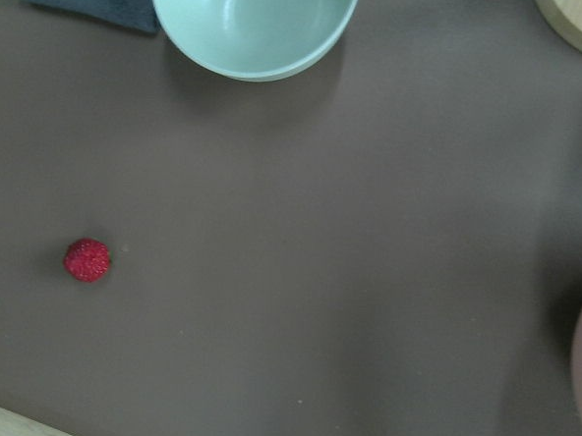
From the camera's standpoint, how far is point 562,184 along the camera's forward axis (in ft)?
1.004

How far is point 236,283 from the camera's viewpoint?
33.9 centimetres

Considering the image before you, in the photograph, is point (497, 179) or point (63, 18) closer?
point (497, 179)

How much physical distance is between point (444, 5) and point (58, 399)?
41.4cm

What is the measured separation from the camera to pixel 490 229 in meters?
0.312

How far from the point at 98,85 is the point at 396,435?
13.50 inches

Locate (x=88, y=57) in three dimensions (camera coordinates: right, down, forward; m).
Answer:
(-0.158, -0.126, 0.358)

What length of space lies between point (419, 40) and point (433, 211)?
0.400 feet

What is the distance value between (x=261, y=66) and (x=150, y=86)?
96mm

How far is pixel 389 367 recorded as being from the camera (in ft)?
1.054

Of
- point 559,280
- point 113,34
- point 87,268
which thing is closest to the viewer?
point 559,280

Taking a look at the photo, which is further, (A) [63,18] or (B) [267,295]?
(A) [63,18]

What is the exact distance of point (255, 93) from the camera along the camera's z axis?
1.110 ft

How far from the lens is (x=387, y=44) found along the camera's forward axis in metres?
0.325

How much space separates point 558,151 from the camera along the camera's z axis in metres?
0.307

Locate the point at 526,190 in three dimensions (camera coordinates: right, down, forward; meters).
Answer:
(0.161, -0.019, 0.309)

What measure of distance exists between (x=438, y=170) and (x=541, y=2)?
0.438 feet

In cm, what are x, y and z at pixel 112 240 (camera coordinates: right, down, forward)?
(-13.8, 1.7, 35.3)

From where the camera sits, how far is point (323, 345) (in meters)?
0.329

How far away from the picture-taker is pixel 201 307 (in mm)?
342

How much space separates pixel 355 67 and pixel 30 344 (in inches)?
12.94

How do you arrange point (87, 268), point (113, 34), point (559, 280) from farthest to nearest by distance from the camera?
point (113, 34), point (87, 268), point (559, 280)

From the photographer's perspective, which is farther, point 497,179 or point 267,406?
point 267,406
